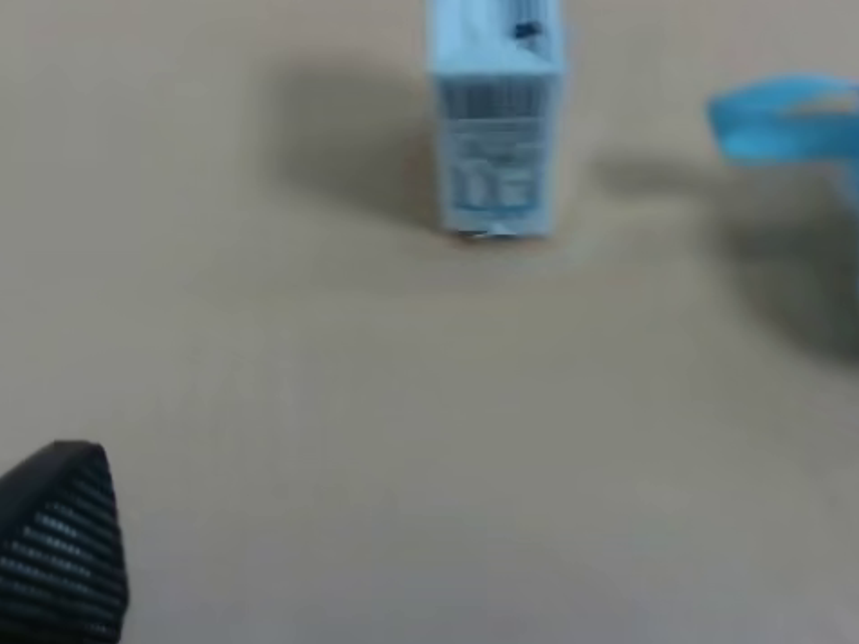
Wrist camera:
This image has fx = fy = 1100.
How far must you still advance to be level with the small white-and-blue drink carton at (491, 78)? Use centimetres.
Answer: 23.2 cm
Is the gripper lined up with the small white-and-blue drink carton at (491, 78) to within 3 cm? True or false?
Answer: true
